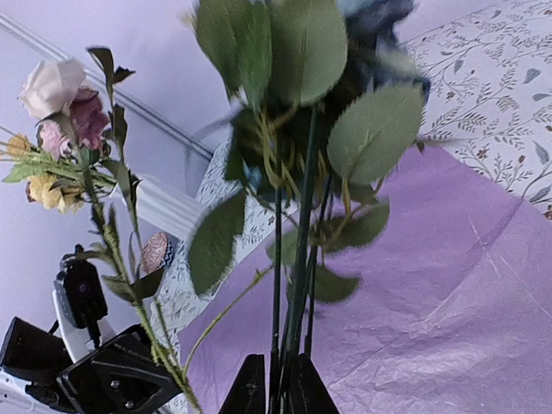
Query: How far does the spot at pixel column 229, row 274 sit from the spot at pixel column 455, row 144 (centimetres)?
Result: roughly 41.0 centimetres
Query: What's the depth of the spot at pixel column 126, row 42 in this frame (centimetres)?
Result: roughly 62.0 centimetres
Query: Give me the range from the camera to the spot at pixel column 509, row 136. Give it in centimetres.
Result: roughly 25.7 centimetres
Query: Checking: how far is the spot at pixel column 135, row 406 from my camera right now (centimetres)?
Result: roughly 18.7 centimetres
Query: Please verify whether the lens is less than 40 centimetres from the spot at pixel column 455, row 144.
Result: yes
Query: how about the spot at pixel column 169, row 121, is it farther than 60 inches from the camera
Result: no
